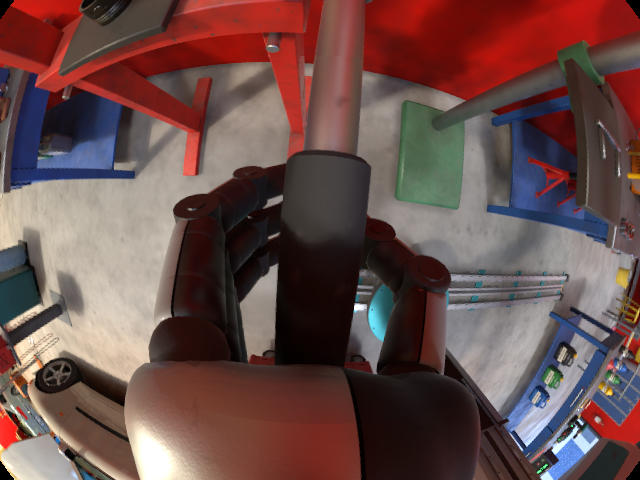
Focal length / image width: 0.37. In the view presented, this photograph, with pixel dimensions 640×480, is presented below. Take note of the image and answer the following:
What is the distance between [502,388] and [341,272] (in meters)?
2.98

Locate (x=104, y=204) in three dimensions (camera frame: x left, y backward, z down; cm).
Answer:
(144.5, -108.7, -23.8)

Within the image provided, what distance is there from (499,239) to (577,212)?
91.1cm

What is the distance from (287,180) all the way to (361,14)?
7.4cm

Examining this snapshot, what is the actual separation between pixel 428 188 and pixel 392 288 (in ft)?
3.86

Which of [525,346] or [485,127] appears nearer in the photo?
[485,127]

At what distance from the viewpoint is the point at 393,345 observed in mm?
68

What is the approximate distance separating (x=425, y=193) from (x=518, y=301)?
1263mm

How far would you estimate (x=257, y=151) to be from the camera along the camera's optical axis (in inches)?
43.08

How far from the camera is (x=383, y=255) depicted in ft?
0.34

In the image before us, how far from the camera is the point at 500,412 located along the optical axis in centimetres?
175.7

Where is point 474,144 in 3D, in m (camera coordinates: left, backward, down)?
(-0.936, -1.123, -0.579)

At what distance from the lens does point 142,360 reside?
1.34 metres

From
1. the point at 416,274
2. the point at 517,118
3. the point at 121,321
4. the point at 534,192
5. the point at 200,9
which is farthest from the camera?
the point at 121,321

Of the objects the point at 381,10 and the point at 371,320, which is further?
the point at 371,320

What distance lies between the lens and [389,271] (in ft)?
0.33

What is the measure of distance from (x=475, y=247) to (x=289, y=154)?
48.49 inches

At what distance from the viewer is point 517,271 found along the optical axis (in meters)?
1.31

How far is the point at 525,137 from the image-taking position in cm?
92.4

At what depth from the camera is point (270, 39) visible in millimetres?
268

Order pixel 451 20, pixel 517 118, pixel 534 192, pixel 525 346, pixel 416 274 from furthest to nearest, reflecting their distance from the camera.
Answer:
pixel 525 346
pixel 534 192
pixel 517 118
pixel 451 20
pixel 416 274

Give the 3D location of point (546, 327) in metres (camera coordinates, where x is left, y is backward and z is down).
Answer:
(-2.356, -1.493, 0.910)

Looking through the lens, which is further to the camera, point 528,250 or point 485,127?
point 528,250
